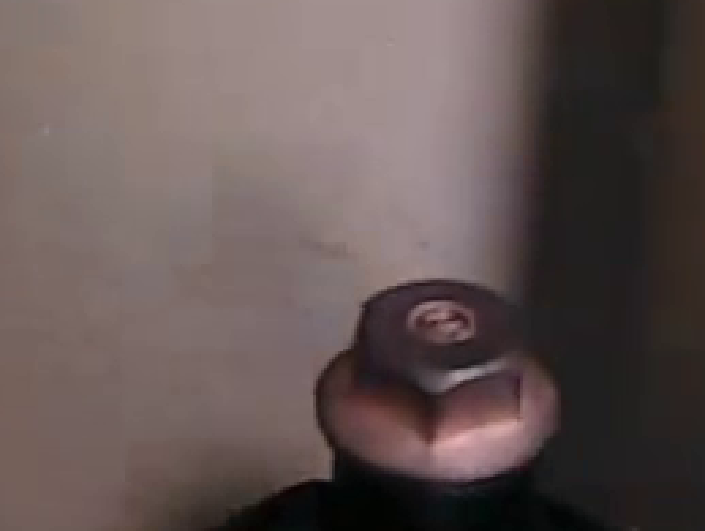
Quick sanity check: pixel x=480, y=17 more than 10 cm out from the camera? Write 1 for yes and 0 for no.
1
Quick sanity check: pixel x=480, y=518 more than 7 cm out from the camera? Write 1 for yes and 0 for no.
1
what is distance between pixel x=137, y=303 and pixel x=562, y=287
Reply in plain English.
My estimate is 6.2 cm.
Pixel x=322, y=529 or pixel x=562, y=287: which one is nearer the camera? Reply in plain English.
Pixel x=322, y=529, it seems.
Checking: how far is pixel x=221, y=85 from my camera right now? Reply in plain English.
Its depth is about 18.7 cm.
